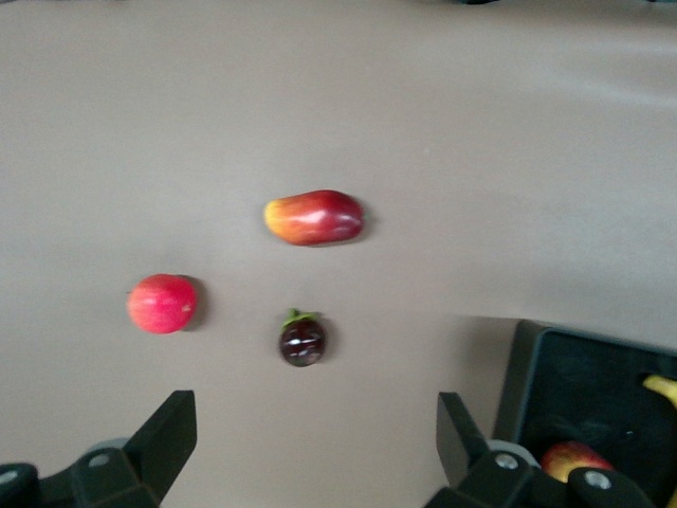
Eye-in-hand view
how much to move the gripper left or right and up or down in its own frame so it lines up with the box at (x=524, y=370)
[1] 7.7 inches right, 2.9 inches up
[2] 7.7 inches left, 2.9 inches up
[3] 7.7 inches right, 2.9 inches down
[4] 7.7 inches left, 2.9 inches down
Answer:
3
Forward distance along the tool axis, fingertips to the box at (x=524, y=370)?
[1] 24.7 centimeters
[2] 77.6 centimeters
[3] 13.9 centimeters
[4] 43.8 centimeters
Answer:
1
